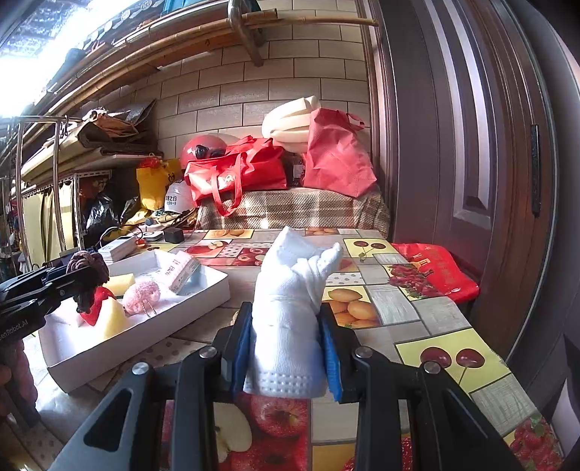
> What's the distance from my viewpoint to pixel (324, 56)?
38.8 in
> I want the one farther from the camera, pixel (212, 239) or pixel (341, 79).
pixel (341, 79)
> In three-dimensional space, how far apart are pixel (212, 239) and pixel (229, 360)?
25.9 in
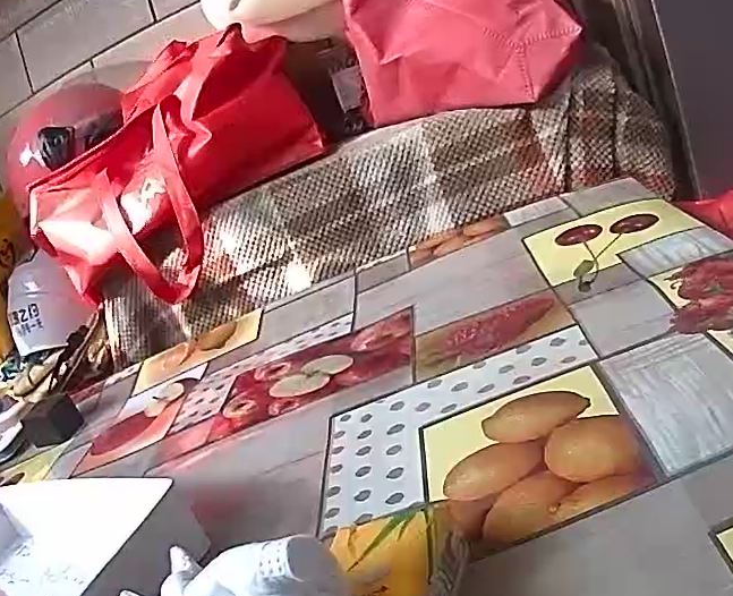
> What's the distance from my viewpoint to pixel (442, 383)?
16.3 in
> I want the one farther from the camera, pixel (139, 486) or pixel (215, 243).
pixel (215, 243)
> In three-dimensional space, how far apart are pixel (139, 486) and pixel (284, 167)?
22.4 in
